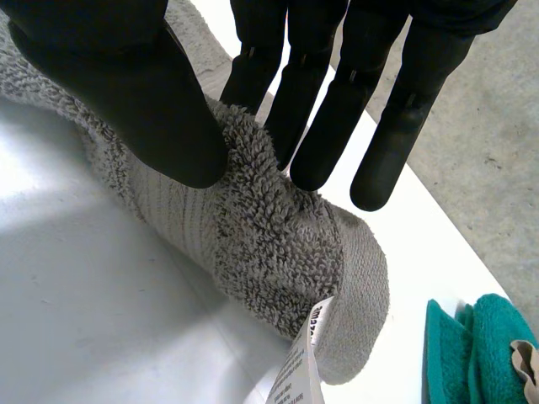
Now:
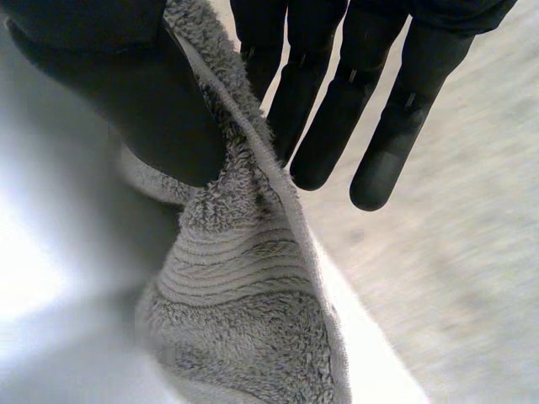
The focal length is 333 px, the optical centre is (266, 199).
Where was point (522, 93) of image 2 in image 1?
out of view
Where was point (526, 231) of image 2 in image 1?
out of view
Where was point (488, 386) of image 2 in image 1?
[517, 211]
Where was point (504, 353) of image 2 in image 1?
[537, 180]
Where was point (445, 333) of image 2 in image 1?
[480, 168]
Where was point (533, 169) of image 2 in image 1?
out of view
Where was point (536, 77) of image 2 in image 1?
out of view
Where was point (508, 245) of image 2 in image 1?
out of view
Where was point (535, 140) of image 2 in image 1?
out of view
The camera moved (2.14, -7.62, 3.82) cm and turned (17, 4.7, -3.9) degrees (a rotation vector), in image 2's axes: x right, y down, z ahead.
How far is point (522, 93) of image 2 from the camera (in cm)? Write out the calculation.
Match in image 1: out of view, so can't triangulate
Depth ≈ 48.8 cm
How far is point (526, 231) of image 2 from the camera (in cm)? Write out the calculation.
Match in image 1: out of view, so can't triangulate
Depth ≈ 48.2 cm
